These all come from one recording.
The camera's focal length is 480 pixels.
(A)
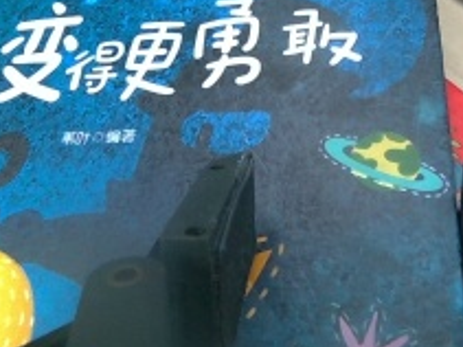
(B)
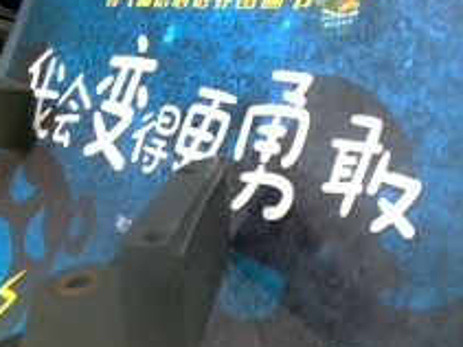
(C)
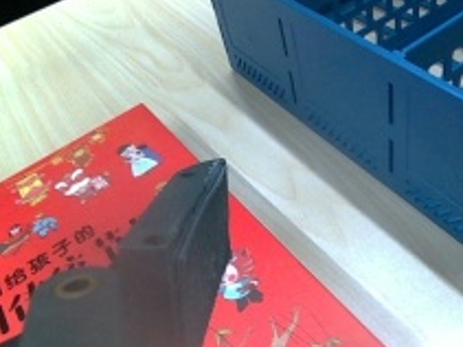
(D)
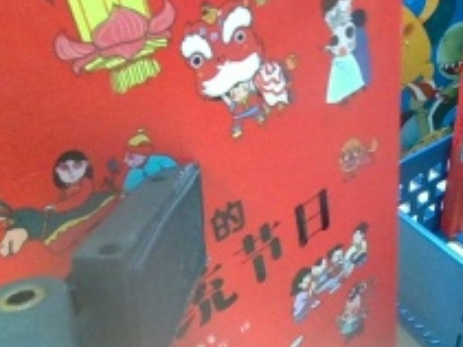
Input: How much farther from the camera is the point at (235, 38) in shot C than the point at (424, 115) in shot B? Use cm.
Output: 24.9 centimetres
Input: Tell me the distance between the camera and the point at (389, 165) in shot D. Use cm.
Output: 16.5 centimetres
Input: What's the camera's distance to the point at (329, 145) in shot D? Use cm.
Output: 14.4 centimetres
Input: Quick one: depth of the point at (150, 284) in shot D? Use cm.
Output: 7.0 centimetres
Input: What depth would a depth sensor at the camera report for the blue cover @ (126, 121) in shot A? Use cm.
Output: 12.8 centimetres
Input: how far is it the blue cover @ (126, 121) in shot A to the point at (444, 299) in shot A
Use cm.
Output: 8.8 centimetres
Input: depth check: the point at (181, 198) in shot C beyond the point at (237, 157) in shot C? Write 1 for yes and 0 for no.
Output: 0
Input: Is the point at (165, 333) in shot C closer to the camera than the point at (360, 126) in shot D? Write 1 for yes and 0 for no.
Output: 1
